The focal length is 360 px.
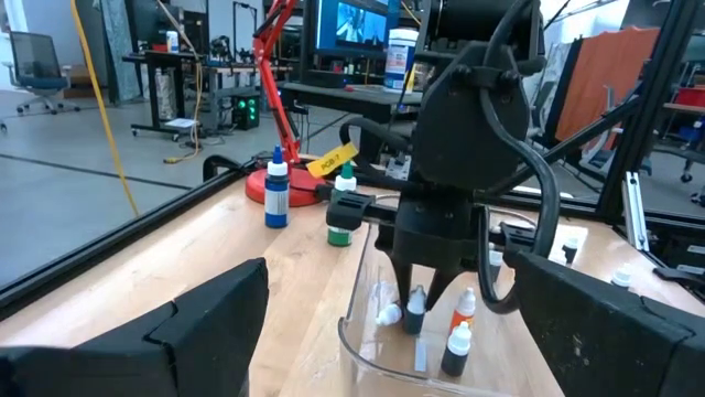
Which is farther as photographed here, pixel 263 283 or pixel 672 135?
pixel 672 135

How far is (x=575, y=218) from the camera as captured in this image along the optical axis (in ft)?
2.163

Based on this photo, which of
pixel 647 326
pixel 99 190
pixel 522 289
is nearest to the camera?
pixel 647 326

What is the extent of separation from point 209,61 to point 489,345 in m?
3.659

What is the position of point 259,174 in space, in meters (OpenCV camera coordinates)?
(-0.172, -0.049, 0.638)

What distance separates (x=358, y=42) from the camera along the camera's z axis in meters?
1.327

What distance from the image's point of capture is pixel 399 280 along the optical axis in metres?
0.308

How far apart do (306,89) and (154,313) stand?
121.2 centimetres

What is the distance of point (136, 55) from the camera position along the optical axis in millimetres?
3281

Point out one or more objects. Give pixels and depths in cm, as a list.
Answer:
- tray (364, 330): 34.0 cm
- bottle (415, 311): 32.6 cm

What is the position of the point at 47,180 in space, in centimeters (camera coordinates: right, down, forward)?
(-207.5, -14.8, 237.9)

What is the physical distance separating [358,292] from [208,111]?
3.629 meters

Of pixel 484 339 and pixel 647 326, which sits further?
pixel 484 339

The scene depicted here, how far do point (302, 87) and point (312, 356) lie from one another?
3.484ft

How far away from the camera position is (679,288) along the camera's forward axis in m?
0.468

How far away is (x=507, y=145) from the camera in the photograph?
0.603 ft

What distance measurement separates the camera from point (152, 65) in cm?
330.1

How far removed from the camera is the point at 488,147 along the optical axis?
19.3cm
